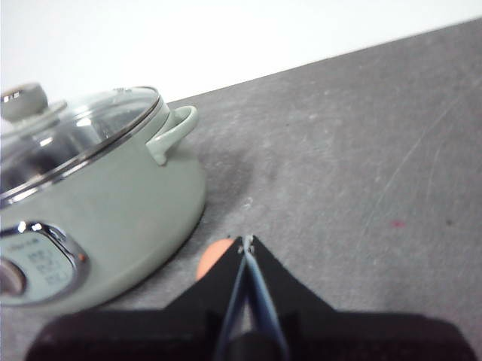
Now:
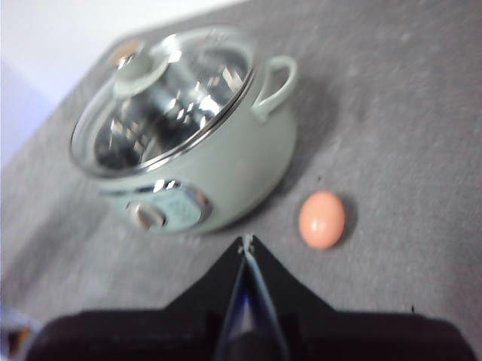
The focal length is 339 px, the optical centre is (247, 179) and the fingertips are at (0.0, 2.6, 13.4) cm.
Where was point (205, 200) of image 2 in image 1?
[83, 253]
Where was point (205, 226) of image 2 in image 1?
[83, 293]
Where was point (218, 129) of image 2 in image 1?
[101, 159]
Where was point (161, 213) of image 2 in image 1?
[19, 270]
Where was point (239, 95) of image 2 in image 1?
[132, 127]
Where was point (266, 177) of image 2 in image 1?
[164, 229]
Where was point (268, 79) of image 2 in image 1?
[169, 122]
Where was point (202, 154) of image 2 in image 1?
[80, 189]
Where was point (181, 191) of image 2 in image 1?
[48, 237]
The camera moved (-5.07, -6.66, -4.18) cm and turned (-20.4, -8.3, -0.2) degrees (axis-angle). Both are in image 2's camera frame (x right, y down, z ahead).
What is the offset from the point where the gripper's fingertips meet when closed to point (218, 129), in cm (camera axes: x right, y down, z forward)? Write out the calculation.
Match in image 1: (101, 159)
Lens distortion: small
Corrected for the turn = (101, 159) rotated by (20.4, 8.3, 0.2) degrees = (147, 34)
Shift in y = 34 - 129 = -95 px
Pixels from centre = 34 - 179 = -145 px
Depth = (focal length · move down - pixels from centre · move ahead) / shift = (339 · (-6.66) - (-145) · (-4.18)) / (-95) = (-2257.74 - 606.1) / (-95) = -2863.84 / (-95) = 30.1 cm
Right of the camera = (x - centre x) · depth / focal length = (218 - 247) · 30.1 / 339 = -2.6 cm
Down from the camera = (y - centre y) · depth / focal length = (129 - 179) · 30.1 / 339 = -4.4 cm
Offset = (right, down, depth) - fingertips = (-2.6, -4.4, 30.1) - (0.0, 2.6, 13.4) = (-2.6, -7.0, 16.7) cm
Would the fingertips close on that exact spot? no
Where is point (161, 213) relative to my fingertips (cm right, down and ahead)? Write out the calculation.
Match in image 1: (19, 270)
Lens distortion: small
Corrected for the turn = (19, 270) rotated by (20.4, 8.3, 0.2) degrees = (90, 144)
Shift in x = 90 - 161 = -71 px
Pixels from centre = 90 - 247 = -157 px
Depth = (focal length · move right - pixels from centre · move ahead) / shift = (339 · (-5.07) - (-157) · (-4.18)) / (-71) = (-1718.73 - 656.26) / (-71) = -2374.99 / (-71) = 33.5 cm
Right of the camera = (x - centre x) · depth / focal length = (161 - 247) · 33.5 / 339 = -8.5 cm
Down from the camera = (y - centre y) · depth / focal length = (213 - 179) · 33.5 / 339 = 3.4 cm
Offset = (right, down, depth) - fingertips = (-8.5, 3.4, 33.5) - (0.0, 2.6, 13.4) = (-8.5, 0.8, 20.1) cm
Would the fingertips close on that exact spot? no
